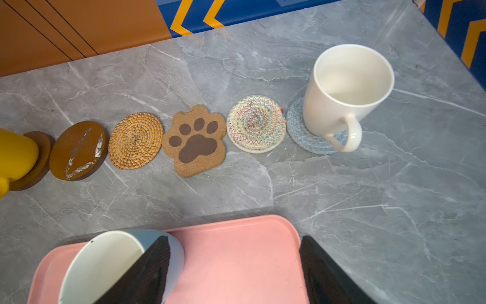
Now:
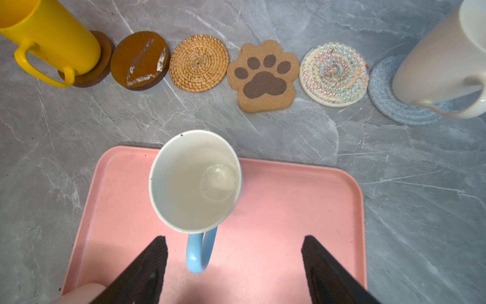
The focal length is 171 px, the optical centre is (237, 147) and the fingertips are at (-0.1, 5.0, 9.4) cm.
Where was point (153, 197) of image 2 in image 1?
out of view
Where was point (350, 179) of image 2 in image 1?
[286, 222]
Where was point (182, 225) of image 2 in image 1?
out of view
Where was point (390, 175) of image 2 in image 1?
[322, 206]
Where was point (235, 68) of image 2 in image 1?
[169, 137]
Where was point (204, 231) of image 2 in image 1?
out of view
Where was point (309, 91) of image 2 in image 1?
[237, 144]
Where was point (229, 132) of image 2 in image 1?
[171, 201]
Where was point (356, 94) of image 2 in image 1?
[277, 137]
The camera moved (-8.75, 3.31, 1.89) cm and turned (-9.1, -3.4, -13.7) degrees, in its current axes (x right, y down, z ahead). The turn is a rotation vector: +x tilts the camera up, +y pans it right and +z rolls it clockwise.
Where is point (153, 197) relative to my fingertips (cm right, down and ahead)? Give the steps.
Same point in image 1: out of view, so can't triangulate
Depth by eye ≈ 14.8 cm
Right of the camera ≈ -7.3 cm
Down from the camera ≈ 4.1 cm
From the fingertips = (right, down, depth) - fingertips = (-7.3, 4.1, 14.8) - (-0.1, 5.0, 9.4) = (-7.2, -0.9, 5.4) cm
Between the fingers? no
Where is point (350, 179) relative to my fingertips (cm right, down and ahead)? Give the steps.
Same point in image 1: (286, 222)
Lens distortion: small
Without the rotation = (286, 222) rotated by (9.1, 3.4, 13.7) degrees = (279, 203)
Disparity in x = 279 - 350 = -71 px
Pixels from centre = 279 - 237 = 42 px
Depth = (focal length * move right - pixels from centre * move ahead) / disparity = (171 * (-8.75) - 42 * 1.89) / (-71) = (-1496.25 - 79.38) / (-71) = -1575.63 / (-71) = 22.2 cm
Right of the camera ≈ 14.7 cm
Down from the camera ≈ 3.9 cm
From the fingertips = (right, down, depth) - fingertips = (14.7, 3.9, 22.2) - (-0.1, 5.0, 9.4) = (14.8, -1.1, 12.8) cm
Between the fingers? no
